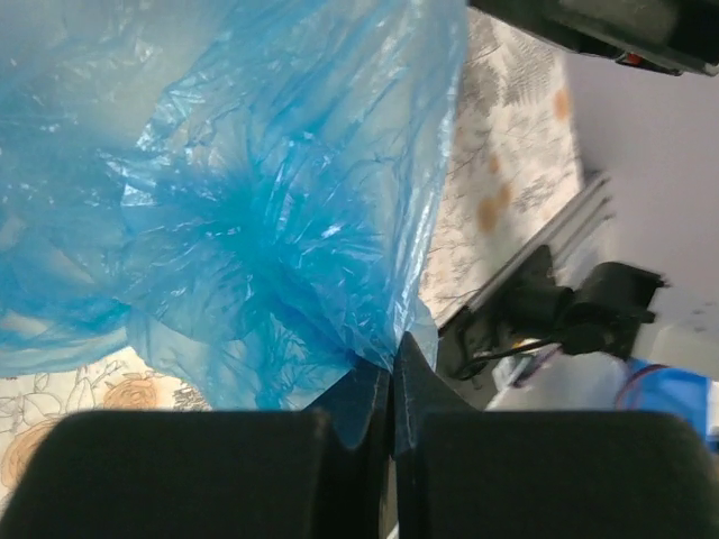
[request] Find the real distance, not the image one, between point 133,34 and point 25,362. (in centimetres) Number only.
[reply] 17.0
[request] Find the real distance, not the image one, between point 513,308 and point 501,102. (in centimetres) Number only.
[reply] 21.9
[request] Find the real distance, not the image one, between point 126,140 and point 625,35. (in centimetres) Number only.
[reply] 23.4
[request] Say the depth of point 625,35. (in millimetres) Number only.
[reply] 183
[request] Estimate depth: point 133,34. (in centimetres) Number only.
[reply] 25.7
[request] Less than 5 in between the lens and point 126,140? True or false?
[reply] false
